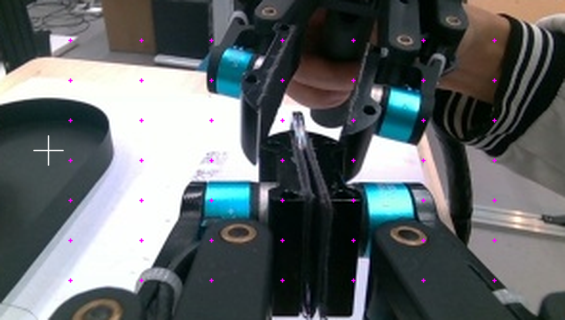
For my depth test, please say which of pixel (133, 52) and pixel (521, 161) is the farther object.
pixel (133, 52)

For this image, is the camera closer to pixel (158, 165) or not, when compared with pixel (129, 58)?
yep

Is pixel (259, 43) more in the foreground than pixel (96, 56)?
yep

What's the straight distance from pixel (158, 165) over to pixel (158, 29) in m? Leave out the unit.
1.87

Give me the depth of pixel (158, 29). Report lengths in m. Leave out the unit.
2.07

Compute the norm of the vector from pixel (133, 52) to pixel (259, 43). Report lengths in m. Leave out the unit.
2.26

